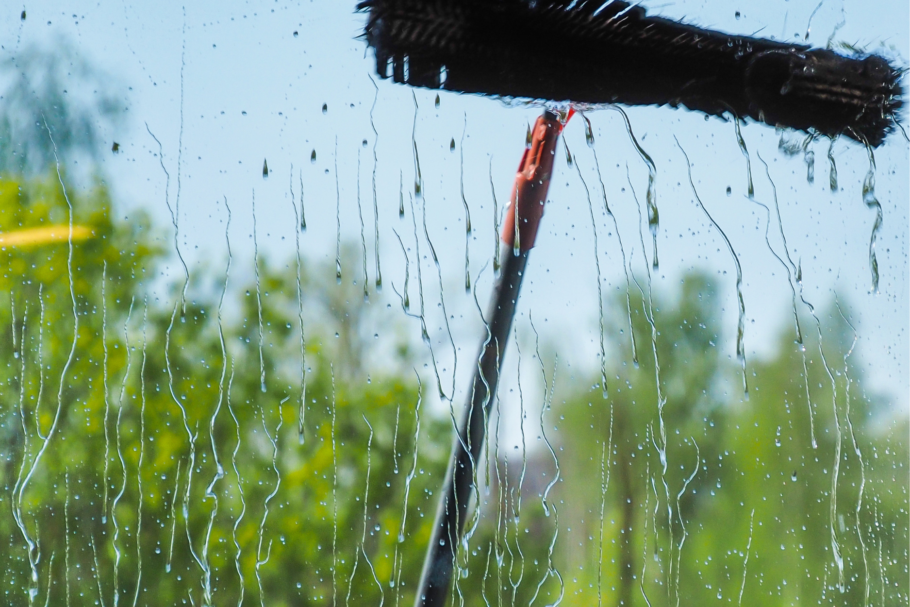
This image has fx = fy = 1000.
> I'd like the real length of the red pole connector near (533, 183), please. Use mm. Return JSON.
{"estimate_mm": 90}
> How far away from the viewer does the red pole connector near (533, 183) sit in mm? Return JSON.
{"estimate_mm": 633}
